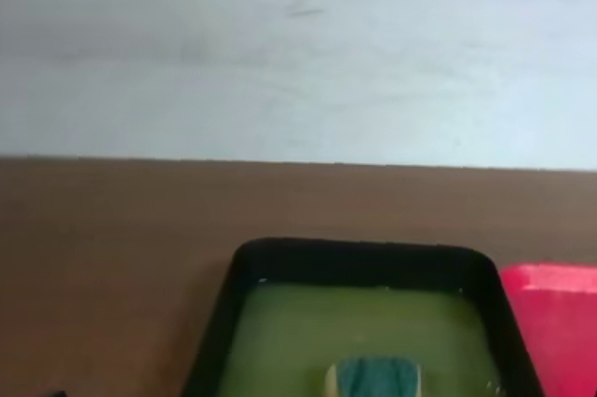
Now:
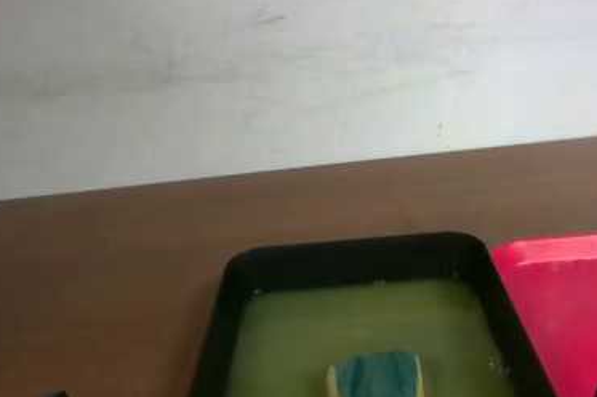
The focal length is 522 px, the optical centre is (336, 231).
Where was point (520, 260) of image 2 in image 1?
[526, 284]
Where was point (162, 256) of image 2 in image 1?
[168, 233]
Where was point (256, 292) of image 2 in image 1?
[261, 281]
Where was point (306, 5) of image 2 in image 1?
[343, 4]
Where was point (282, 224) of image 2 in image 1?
[291, 218]
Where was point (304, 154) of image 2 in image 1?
[319, 151]
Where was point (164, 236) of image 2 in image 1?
[171, 213]
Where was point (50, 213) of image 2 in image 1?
[57, 175]
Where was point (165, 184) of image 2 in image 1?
[176, 162]
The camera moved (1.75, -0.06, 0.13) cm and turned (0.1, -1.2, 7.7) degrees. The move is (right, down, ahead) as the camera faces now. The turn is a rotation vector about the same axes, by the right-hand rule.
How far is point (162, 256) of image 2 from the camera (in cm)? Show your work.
Match in image 1: (168, 233)
Lens distortion: small
Without the rotation = (168, 233) rotated by (-0.1, 1.2, -7.7) degrees = (182, 256)
Disparity in x = 182 - 162 = 20 px
Pixels from centre = 182 - 336 = -154 px
Depth = (focal length × move right - pixels from centre × move ahead) / disparity = (522 × 1.75 - (-154) × 0.13) / 20 = (913.5 - (-20.02)) / 20 = 933.52 / 20 = 46.7 cm
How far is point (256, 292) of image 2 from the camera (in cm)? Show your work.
Match in image 1: (261, 281)
Lens distortion: small
Without the rotation = (261, 281) rotated by (-0.1, 1.2, -7.7) degrees = (279, 291)
Disparity in x = 279 - 256 = 23 px
Pixels from centre = 279 - 336 = -57 px
Depth = (focal length × move right - pixels from centre × move ahead) / disparity = (522 × 1.75 - (-57) × 0.13) / 23 = (913.5 - (-7.41)) / 23 = 920.91 / 23 = 40.0 cm
